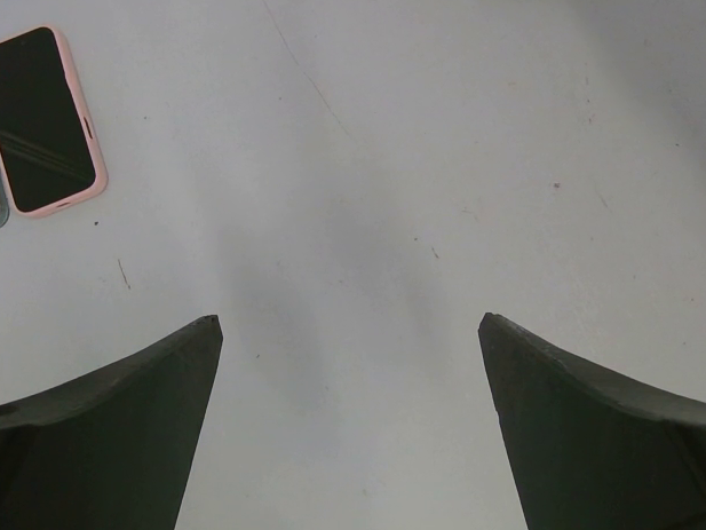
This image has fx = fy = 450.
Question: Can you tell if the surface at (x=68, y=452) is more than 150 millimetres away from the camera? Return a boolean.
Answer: False

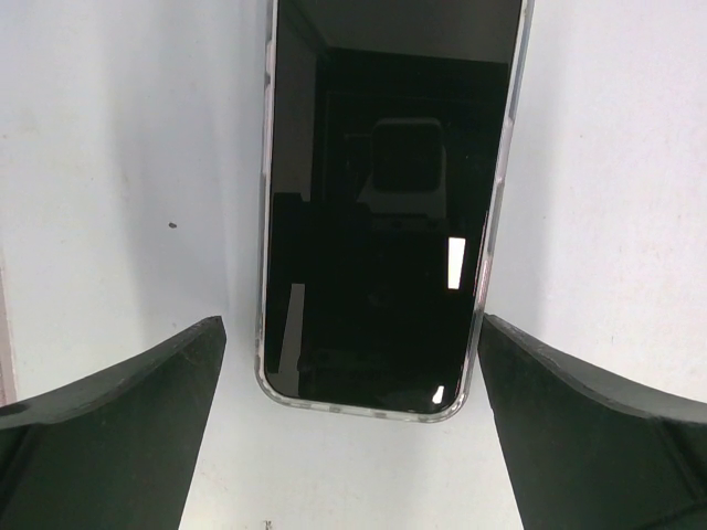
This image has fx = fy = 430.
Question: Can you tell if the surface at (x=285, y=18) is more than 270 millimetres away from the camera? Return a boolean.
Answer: False

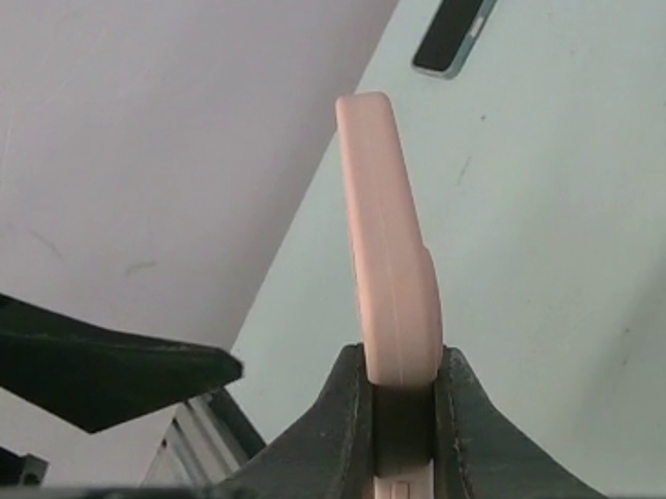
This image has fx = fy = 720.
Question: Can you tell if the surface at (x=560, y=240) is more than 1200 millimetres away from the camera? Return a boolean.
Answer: False

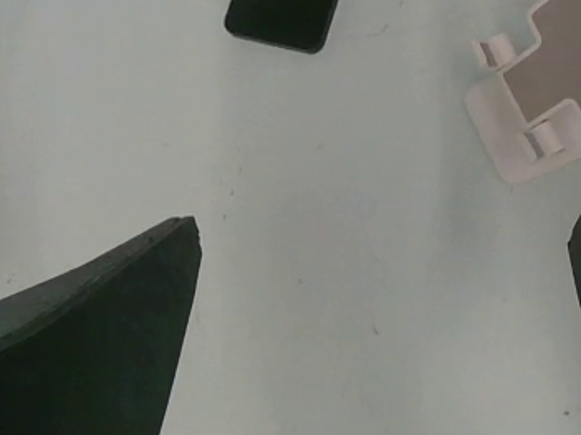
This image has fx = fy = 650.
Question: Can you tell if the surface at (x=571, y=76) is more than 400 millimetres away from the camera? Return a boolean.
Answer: False

